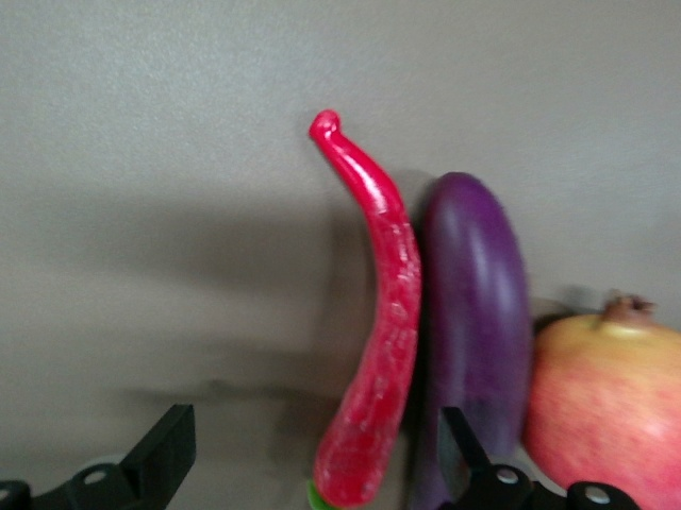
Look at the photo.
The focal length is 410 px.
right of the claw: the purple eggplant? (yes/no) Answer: Yes.
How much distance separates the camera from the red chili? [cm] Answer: Approximately 16 centimetres.
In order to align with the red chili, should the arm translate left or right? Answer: Right.
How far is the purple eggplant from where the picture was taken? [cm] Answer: Approximately 15 centimetres.
